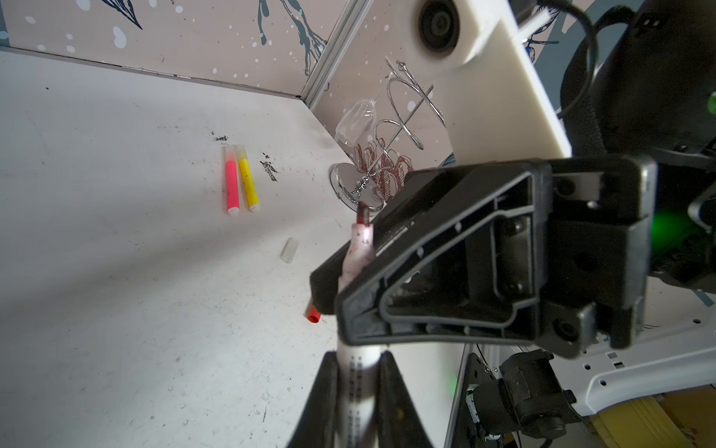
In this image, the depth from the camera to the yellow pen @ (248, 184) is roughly 395 mm.
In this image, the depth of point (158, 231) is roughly 286 mm.
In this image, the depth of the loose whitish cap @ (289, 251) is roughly 375 mm.
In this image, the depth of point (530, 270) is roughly 92 mm.
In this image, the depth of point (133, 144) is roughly 330 mm.
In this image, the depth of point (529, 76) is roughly 98 mm.
